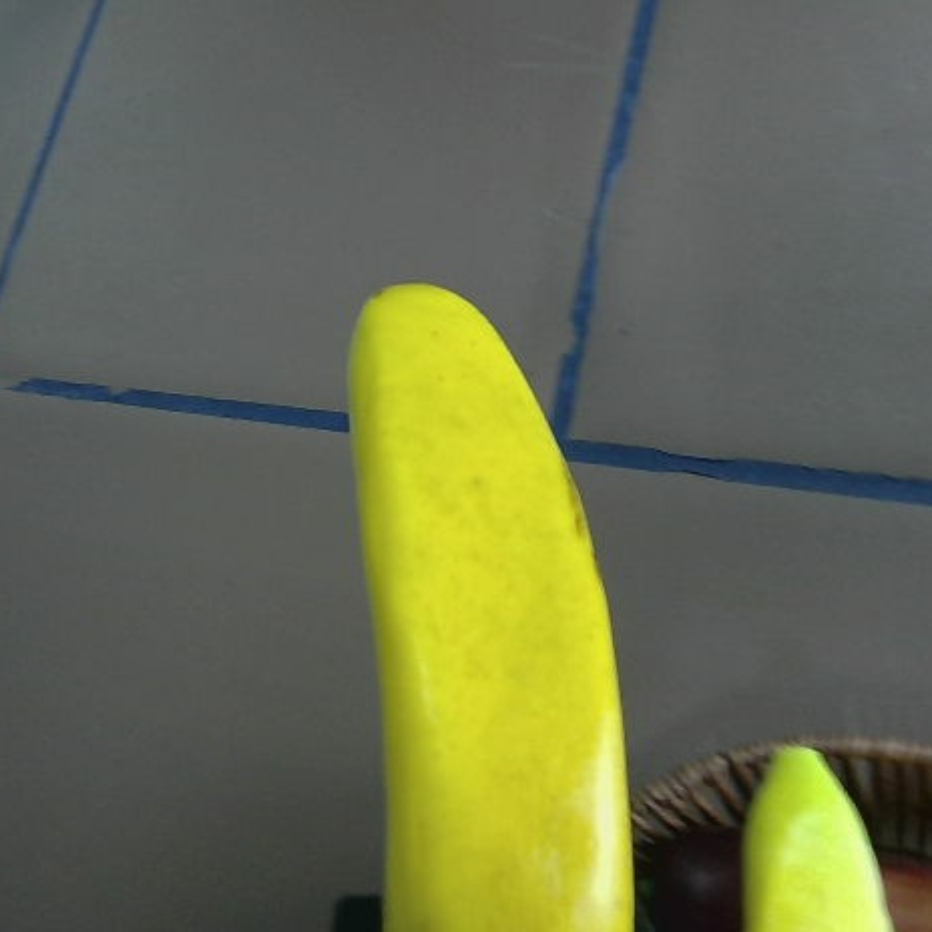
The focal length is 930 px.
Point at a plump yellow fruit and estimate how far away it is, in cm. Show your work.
Location: (493, 631)
Edge pixels: (374, 617), (604, 602)
Apparent span = √((604 - 374)² + (617 - 602)²) = 230 px
Actual span ≈ 3.3 cm
Distance = focal length × actual span / apparent span = 930 × 3.3 / 230 = 13.3 cm
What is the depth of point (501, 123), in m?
0.483
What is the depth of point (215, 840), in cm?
42.3
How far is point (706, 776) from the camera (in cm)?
30.9
